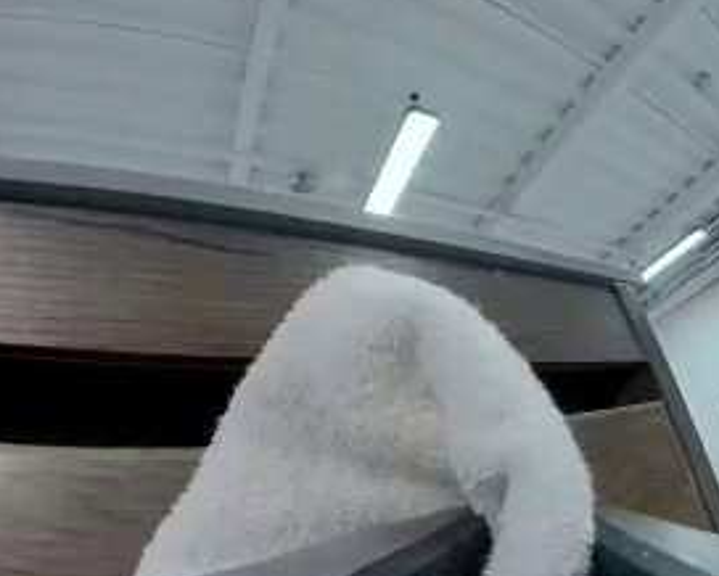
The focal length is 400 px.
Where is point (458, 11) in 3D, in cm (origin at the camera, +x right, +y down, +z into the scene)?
(43.5, -157.5, 200.5)

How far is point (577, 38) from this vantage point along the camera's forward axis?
2.04 meters

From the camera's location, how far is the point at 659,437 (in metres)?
0.15

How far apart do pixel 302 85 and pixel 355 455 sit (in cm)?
264.8

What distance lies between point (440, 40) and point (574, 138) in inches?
46.72

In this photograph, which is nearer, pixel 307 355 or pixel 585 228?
pixel 307 355

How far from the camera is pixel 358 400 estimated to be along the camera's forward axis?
0.10 meters

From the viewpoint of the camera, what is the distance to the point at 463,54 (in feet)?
7.28

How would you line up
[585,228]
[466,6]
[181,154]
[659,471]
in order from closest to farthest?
[659,471] < [466,6] < [181,154] < [585,228]

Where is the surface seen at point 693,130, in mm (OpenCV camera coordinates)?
(2719, -1479, 2488)

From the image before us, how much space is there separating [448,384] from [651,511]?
13.2 cm

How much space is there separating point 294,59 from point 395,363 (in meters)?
2.57

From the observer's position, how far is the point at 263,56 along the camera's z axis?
2097 millimetres

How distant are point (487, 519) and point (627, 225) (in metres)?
4.52

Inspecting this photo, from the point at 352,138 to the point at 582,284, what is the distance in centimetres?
274.1

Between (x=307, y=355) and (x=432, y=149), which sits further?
(x=432, y=149)

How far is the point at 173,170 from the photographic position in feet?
9.42

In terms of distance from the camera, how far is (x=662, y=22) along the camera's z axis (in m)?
1.72

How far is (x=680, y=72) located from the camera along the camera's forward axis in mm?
2081

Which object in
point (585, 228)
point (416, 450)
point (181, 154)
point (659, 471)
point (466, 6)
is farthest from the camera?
point (585, 228)

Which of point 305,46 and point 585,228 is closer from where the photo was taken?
point 305,46

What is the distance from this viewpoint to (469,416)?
0.275ft

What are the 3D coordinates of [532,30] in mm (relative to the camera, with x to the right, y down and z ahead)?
(907, -1598, 2041)
